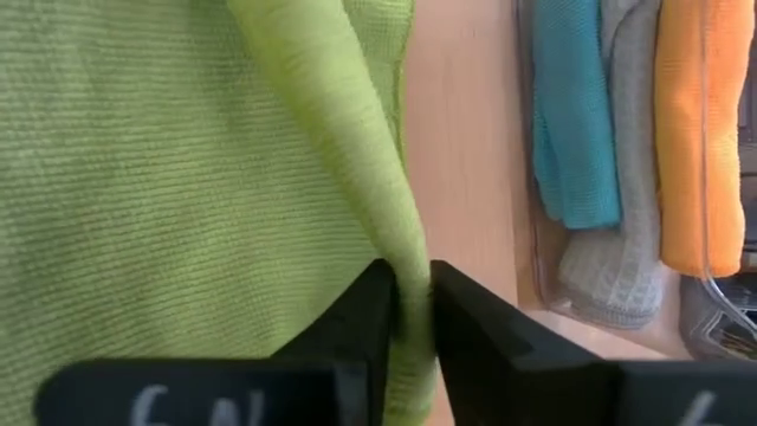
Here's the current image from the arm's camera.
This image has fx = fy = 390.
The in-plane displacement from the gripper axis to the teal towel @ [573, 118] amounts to 91 millimetres right and 32 millimetres up.
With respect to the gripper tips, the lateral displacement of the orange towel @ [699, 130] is 133 millimetres right.
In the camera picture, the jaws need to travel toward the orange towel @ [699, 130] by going up.
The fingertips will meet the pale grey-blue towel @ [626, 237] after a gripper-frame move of 117 millimetres right, 25 millimetres down and 85 millimetres forward.
